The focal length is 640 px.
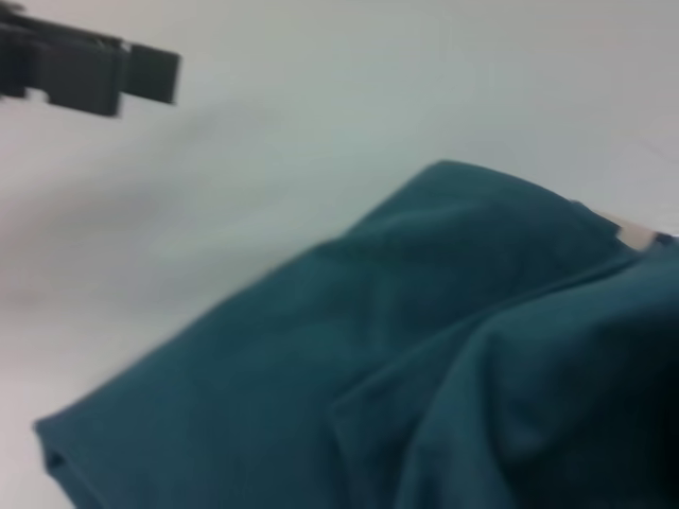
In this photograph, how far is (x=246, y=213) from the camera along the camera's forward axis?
12.79 inches

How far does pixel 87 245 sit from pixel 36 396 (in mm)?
78

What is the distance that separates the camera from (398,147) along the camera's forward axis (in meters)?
0.363

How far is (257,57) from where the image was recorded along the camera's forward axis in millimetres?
413

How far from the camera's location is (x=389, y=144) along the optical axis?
364 mm

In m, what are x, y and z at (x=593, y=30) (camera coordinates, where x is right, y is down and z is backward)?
(0.173, -0.159, -0.454)

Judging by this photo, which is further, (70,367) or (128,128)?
(128,128)

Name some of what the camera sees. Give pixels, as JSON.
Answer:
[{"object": "shirt", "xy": [350, 372]}]

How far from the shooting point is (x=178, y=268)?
30.1cm

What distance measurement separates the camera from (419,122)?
0.379 meters

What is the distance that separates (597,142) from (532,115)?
0.041 meters

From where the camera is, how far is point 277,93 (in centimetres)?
38.9

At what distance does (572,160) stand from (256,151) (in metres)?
0.178

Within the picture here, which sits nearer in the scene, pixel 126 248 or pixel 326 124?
pixel 126 248

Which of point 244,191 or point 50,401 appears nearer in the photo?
point 50,401

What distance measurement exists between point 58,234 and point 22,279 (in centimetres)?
2.8

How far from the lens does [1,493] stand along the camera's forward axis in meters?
0.232

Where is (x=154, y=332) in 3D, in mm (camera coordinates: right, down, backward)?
(-82, 33, -279)
